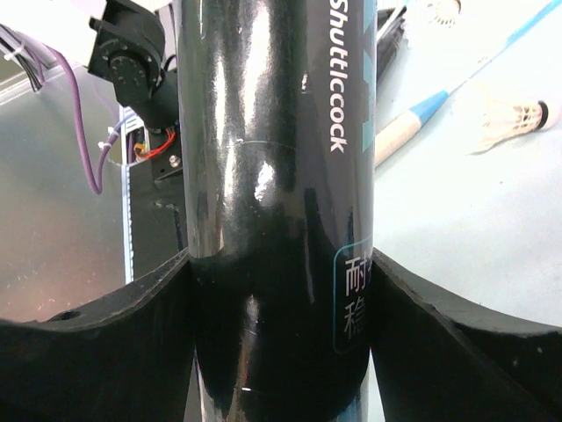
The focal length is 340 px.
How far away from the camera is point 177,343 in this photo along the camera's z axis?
105 mm

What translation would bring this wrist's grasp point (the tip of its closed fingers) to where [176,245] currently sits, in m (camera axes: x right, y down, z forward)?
(-0.119, 0.019, 0.230)

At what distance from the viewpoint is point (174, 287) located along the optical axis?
102 mm

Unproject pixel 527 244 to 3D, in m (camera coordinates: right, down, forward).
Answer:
(0.198, 0.026, 0.278)

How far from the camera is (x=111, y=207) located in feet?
1.445

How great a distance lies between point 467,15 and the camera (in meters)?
0.410

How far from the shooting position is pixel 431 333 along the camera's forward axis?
72 mm

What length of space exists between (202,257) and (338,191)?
0.045 metres

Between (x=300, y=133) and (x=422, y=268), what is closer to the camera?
(x=300, y=133)

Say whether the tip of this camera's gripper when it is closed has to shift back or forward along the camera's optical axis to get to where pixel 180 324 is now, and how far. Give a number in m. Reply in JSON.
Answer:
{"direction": "back", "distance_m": 0.043}

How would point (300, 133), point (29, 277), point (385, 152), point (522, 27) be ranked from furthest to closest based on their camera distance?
1. point (29, 277)
2. point (522, 27)
3. point (385, 152)
4. point (300, 133)

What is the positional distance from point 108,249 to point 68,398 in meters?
0.392

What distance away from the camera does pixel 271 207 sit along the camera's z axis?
93 mm

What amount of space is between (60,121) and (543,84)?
0.679 metres

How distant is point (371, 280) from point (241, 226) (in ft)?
0.167

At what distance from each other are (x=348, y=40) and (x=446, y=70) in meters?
0.347

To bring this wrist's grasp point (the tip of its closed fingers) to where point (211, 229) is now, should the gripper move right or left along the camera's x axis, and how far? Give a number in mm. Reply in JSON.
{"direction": "left", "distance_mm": 20}

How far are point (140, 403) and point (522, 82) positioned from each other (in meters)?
0.426

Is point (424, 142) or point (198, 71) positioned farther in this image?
point (424, 142)

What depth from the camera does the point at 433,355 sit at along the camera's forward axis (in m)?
0.072

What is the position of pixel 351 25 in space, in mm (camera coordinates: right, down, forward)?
(19, -54, 97)

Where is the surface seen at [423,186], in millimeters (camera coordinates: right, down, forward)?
(133, -26, 328)

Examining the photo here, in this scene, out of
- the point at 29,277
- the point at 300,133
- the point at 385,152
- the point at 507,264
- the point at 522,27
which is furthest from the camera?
the point at 29,277

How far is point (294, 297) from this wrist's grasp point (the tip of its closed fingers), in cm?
5.5

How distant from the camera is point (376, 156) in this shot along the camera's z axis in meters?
0.339

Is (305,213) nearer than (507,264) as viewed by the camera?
Yes

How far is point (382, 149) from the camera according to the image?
1.112 ft
